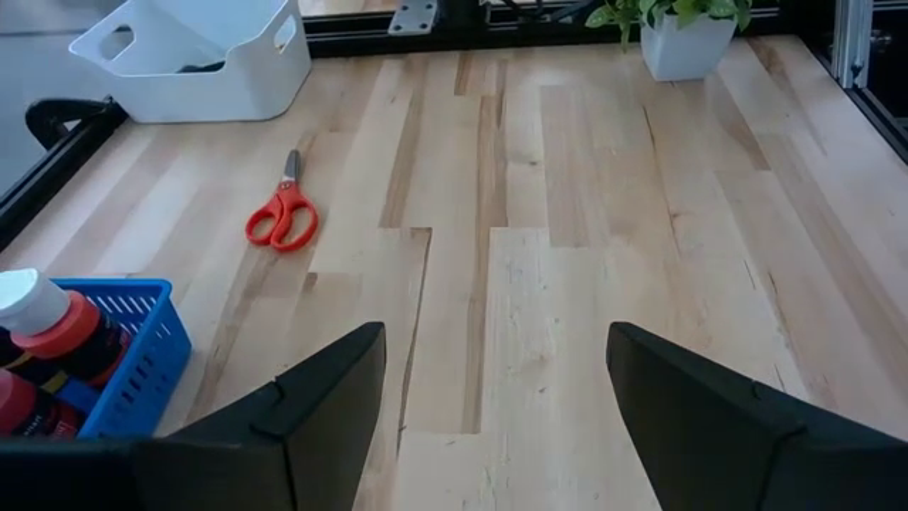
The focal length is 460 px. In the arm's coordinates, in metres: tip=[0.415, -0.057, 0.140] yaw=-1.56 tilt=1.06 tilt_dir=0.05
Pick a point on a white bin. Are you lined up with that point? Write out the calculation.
White bin: pixel (273, 51)
Spot straight below the gripper: (504, 501)
Gap right in the image ≈ -0.199 m
Gap up in the image ≈ 0.386 m
Image right, in the arm's axes = (cos(yaw), sin(yaw)) = (cos(-1.56), sin(-1.56)) = (0.011, -1.000)
Image up, in the arm's axes = (-sin(yaw), cos(yaw)) = (1.000, 0.011)
Move = gap right * image right + gap up * image up = -0.199 * (0.011, -1.000) + 0.386 * (1.000, 0.011) = (0.384, 0.203) m
Goal = tip + move = (0.415, -0.057) + (0.384, 0.203) = (0.799, 0.146) m
Distance to move = sqrt(0.384^2 + 0.203^2) = 0.434 m
Lined up (within 0.02 m)? 0.434 >= 0.02, so no
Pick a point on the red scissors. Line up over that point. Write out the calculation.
Red scissors: pixel (288, 200)
Spot straight below the gripper: (504, 501)
Gap right in the image ≈ -0.163 m
Gap up in the image ≈ 0.226 m
Image right, in the arm's axes = (cos(yaw), sin(yaw)) = (cos(-1.56), sin(-1.56)) = (0.011, -1.000)
Image up, in the arm's axes = (-sin(yaw), cos(yaw)) = (1.000, 0.011)
Move = gap right * image right + gap up * image up = -0.163 * (0.011, -1.000) + 0.226 * (1.000, 0.011) = (0.224, 0.165) m
Goal = tip + move = (0.415, -0.057) + (0.224, 0.165) = (0.639, 0.108) m
Distance to move = sqrt(0.224^2 + 0.165^2) = 0.278 m
Lined up to begin with (within 0.02 m)? 0.278 >= 0.02, so no
